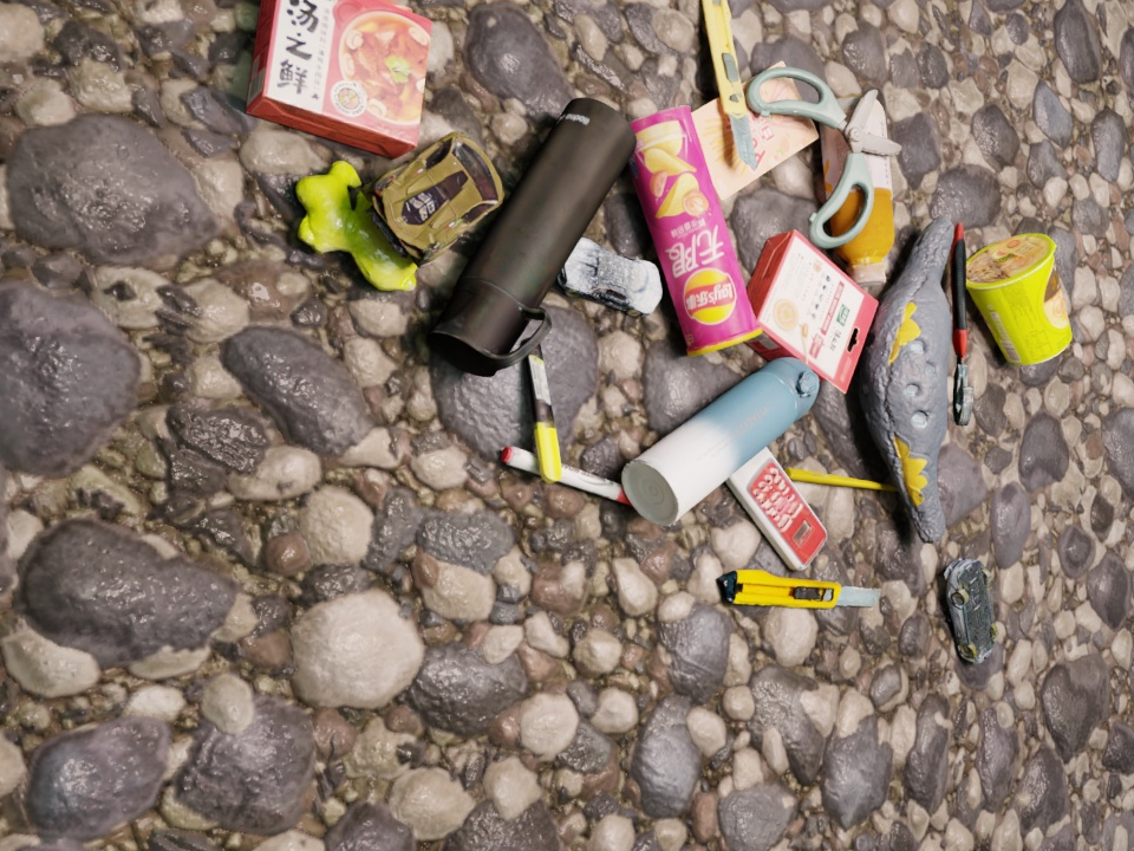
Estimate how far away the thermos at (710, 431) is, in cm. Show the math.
Edge pixels: (633, 508), (808, 365)
True size across the view: about 20.2 cm
Size in the image = sqrt((808 - 633)^2 + (508 - 365)^2) = 226 px
Focal length: about 1080 px
Depth = focal length * true size / size in the image = 1080 * 20.2 / 226 = 96.5 cm
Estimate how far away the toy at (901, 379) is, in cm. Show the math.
Edge pixels: (942, 216), (923, 541)
True size across the view: about 33.7 cm
Size in the image = sqrt((942 - 923)^2 + (541 - 216)^2) = 326 px
Depth = focal length * true size / size in the image = 1080 * 33.7 / 326 = 111.6 cm
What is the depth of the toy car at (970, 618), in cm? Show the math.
Edge pixels: (963, 557), (978, 664)
True size across the view: about 11.8 cm
Size in the image = sqrt((978 - 963)^2 + (664 - 557)^2) = 108 px
Depth = focal length * true size / size in the image = 1080 * 11.8 / 108 = 118.0 cm
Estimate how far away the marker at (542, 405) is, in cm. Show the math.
Edge pixels: (536, 345), (550, 483)
True size across the view: about 11.3 cm
Size in the image = sqrt((550 - 536)^2 + (483 - 345)^2) = 139 px
Depth = focal length * true size / size in the image = 1080 * 11.3 / 139 = 87.8 cm
